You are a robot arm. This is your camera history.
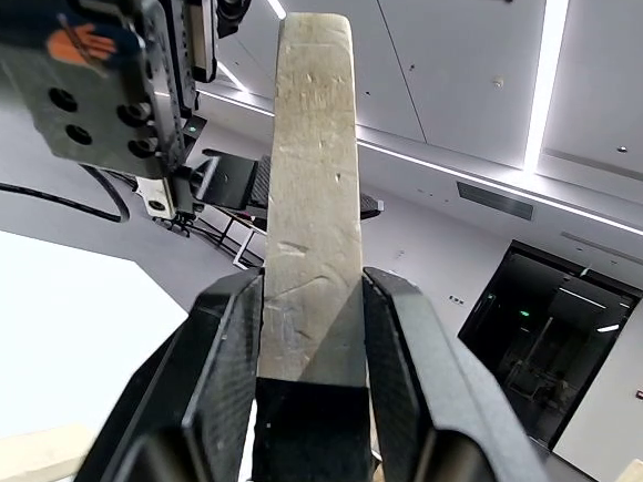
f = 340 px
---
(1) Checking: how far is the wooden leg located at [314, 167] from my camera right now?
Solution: Roughly 108 mm.
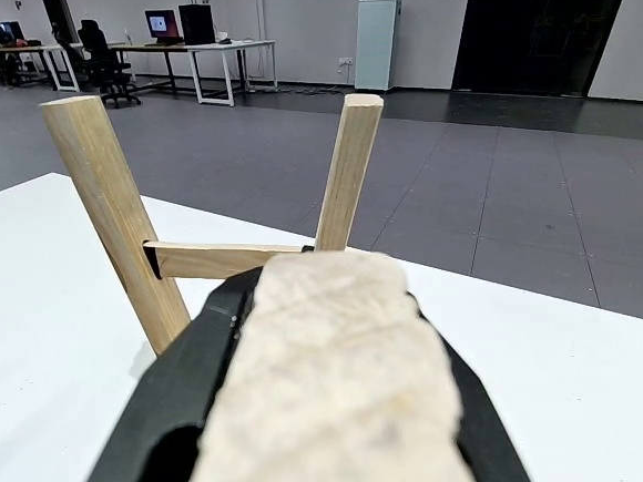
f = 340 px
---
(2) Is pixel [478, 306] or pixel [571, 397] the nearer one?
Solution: That would be pixel [571, 397].
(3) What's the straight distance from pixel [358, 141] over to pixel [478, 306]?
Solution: Looks like 287 mm.
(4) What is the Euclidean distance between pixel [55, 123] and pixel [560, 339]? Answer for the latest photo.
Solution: My estimate is 397 mm.
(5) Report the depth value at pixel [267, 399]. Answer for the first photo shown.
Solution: About 85 mm from the camera.
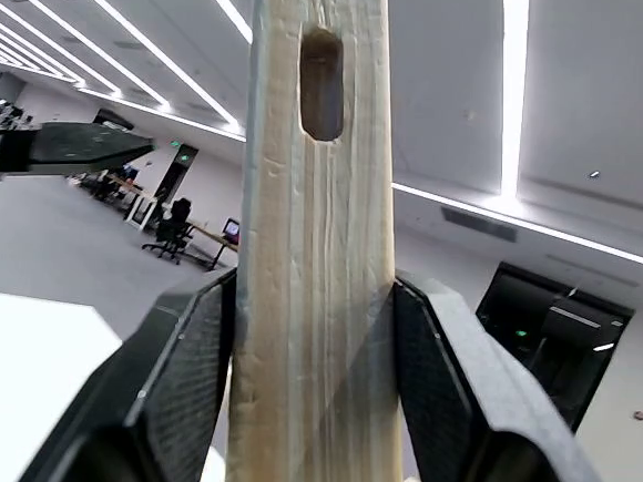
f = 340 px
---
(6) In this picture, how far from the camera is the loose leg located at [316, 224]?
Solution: 87 mm from the camera.
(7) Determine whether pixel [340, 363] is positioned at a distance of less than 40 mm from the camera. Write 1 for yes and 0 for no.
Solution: 0
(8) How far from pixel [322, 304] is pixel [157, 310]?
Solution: The distance is about 37 mm.
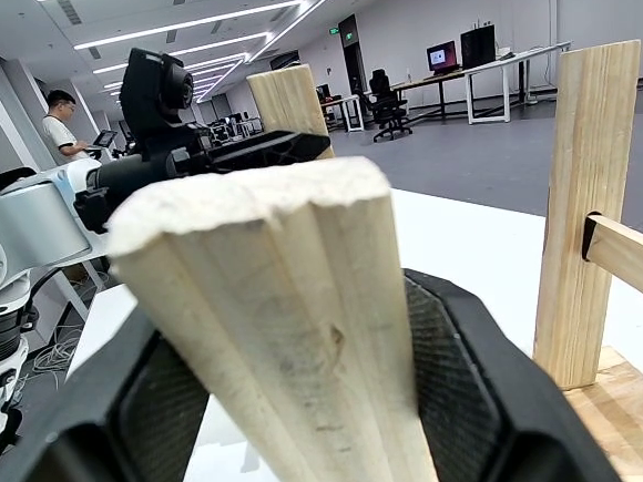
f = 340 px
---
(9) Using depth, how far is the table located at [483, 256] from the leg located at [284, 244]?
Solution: Somewhere around 448 mm.
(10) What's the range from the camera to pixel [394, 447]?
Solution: Close to 82 mm.
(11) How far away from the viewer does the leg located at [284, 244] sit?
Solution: 55 mm, roughly.
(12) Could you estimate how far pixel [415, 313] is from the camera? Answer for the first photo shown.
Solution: Roughly 68 mm.
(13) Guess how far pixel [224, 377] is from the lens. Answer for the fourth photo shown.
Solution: Its depth is about 66 mm.
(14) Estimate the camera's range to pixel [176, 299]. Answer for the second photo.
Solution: I'd estimate 181 mm.
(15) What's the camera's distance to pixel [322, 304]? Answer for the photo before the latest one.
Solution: I'd say 83 mm.
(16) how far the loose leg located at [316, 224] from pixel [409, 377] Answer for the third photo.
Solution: About 43 mm.
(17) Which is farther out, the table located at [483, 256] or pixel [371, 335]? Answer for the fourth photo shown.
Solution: The farther one is the table located at [483, 256].
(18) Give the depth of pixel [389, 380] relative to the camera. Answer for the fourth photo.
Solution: I'd estimate 71 mm.
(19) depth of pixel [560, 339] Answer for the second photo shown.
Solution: 311 mm from the camera.
